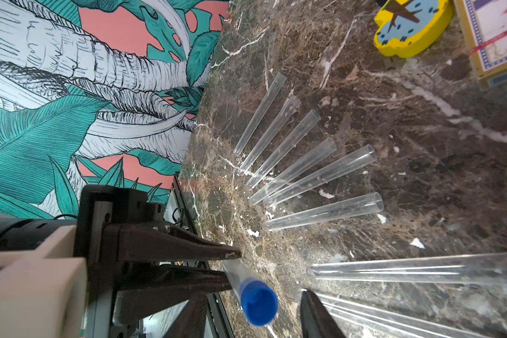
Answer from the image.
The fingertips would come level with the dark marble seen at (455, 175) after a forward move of 0.064 m.
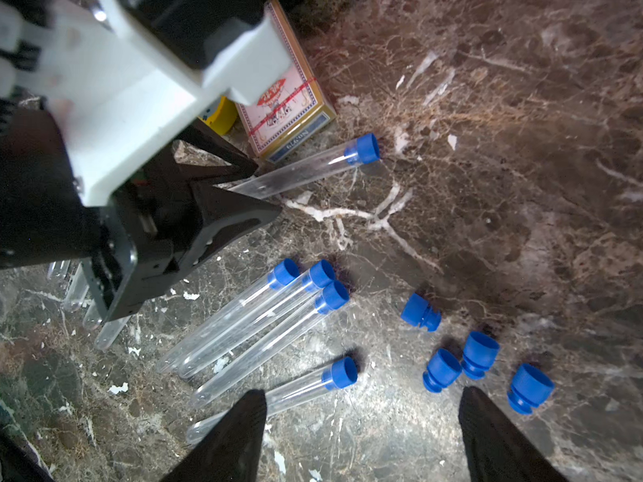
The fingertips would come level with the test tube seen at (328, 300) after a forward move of 0.074 m.
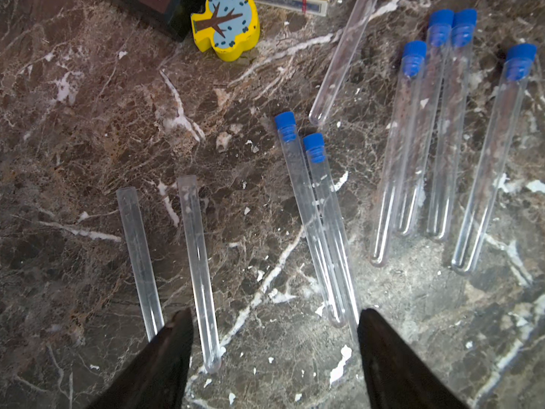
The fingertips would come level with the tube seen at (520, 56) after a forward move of 0.132 m.
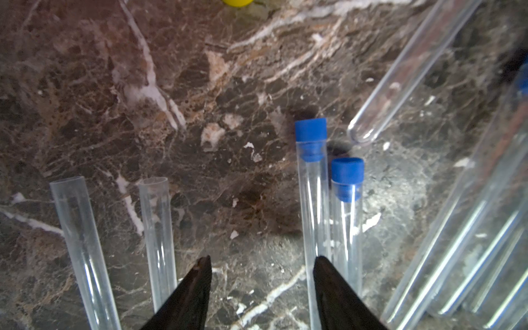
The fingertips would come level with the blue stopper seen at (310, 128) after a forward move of 0.024 m.
